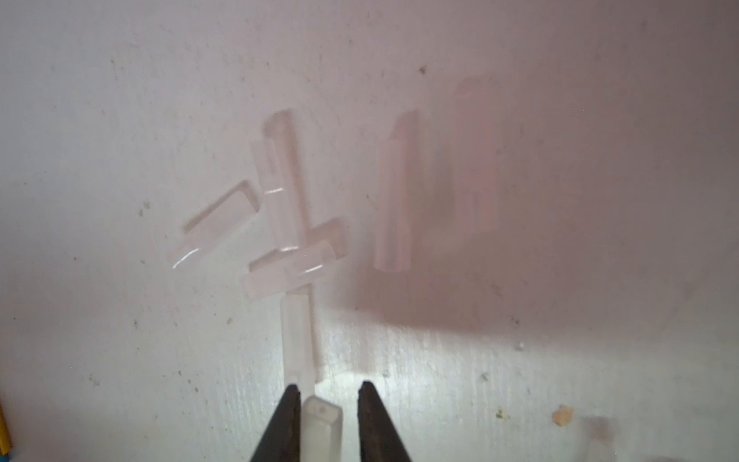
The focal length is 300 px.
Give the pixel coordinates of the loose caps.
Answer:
(285, 192)

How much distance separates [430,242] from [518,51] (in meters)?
0.063

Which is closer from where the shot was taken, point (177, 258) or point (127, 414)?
point (177, 258)

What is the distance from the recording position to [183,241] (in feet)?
0.428

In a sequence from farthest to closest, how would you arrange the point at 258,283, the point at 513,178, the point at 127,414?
the point at 127,414
the point at 258,283
the point at 513,178

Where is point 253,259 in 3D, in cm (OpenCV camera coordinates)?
(-5.1, 1.2, 12.6)

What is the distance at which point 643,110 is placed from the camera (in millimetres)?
98

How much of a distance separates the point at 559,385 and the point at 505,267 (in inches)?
1.71

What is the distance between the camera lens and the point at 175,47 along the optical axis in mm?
116

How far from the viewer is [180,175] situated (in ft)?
0.411

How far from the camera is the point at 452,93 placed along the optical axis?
0.342 feet

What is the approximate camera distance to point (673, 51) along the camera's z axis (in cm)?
9.5

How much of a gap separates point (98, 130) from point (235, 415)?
0.473 feet

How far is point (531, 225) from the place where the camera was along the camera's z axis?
10.8cm

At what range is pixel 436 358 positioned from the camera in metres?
0.121

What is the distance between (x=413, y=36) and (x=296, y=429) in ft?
0.381

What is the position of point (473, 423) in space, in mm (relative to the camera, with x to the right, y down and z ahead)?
(39, 69, 123)
